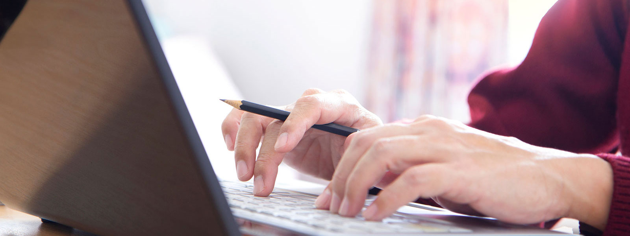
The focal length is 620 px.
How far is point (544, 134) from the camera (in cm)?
67.7
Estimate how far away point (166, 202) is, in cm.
26.1
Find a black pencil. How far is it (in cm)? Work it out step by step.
Location: (285, 115)
Edge pixels: (220, 99), (356, 131)
Span in the image = √((356 − 220)² + (131 − 99)²) = 140 px
Real span ≈ 10.8 cm
Distance from the camera = focal length × real span / span in the image = 620 × 10.8 / 140 = 47.8 cm
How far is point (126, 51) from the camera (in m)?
0.260
